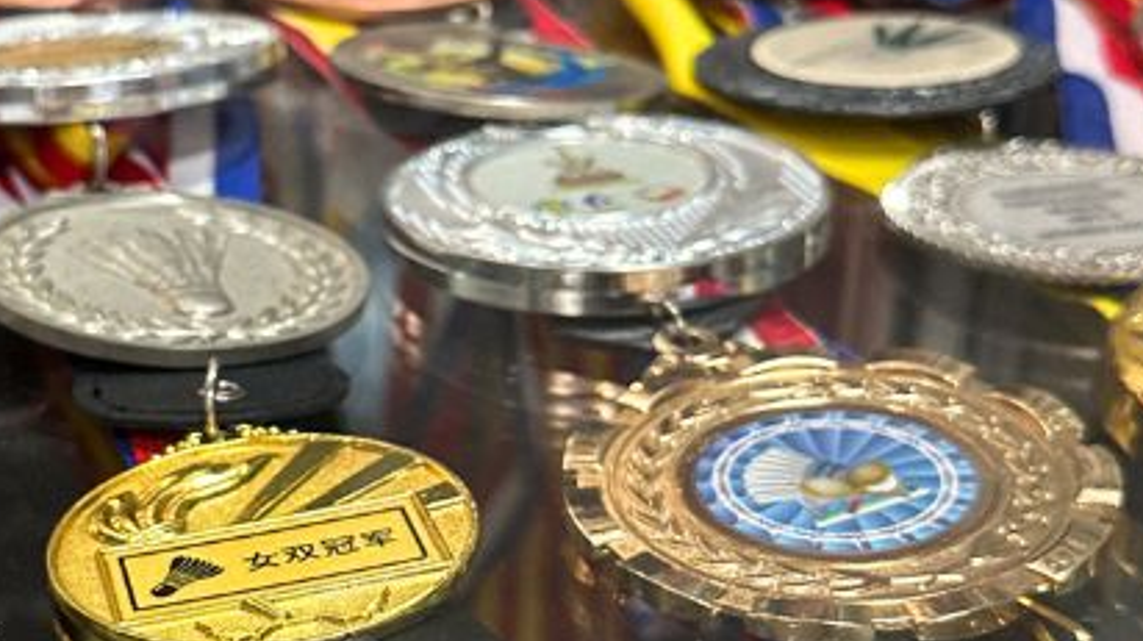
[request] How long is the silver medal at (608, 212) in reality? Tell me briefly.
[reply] around 7.1 cm
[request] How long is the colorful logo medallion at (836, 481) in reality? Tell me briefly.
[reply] around 4.1 cm
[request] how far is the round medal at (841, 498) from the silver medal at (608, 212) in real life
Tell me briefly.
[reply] 9.2 cm
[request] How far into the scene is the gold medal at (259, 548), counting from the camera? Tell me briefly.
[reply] Approximately 50.7 cm.
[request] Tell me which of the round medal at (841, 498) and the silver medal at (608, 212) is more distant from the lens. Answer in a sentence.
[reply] The silver medal sits farther back.
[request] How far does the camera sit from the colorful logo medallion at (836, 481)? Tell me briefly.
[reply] 52.7 cm, roughly.
